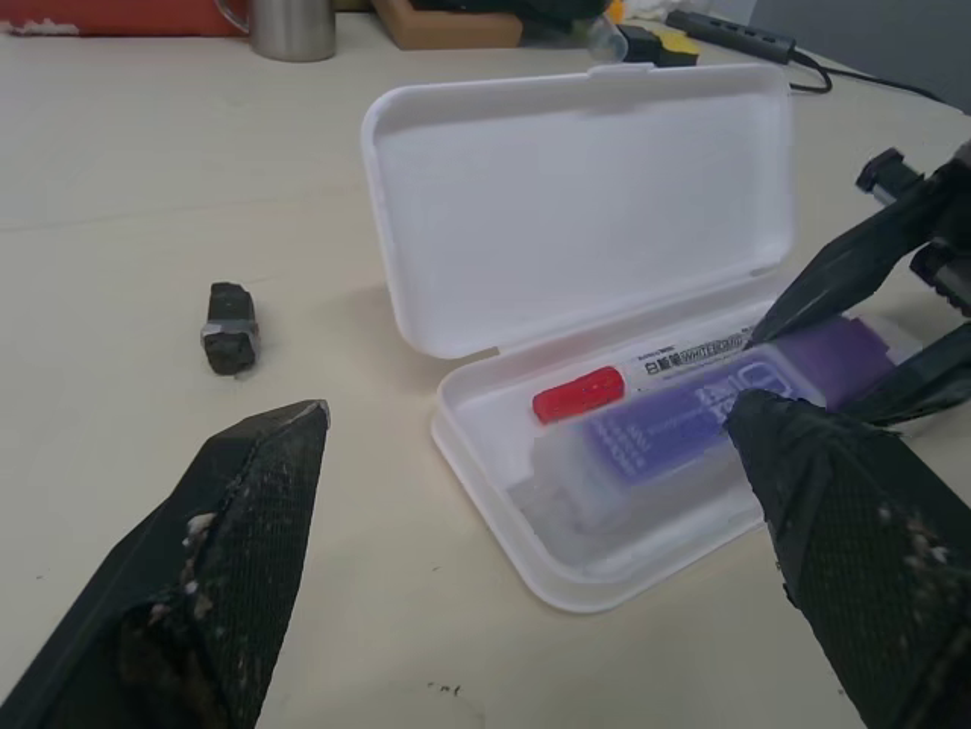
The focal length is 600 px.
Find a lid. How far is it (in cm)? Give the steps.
Pixel: (548, 205)
Endpoints: (571, 74), (596, 320)
Size in the image = √((596 - 571)² + (320 - 74)²) = 247 px
Actual size ≈ 8.8 cm
Depth = focal length · actual size / size in the image = 600 · 8.8 / 247 = 21.4 cm
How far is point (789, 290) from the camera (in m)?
0.187
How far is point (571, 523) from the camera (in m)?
0.181
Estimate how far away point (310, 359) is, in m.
0.224
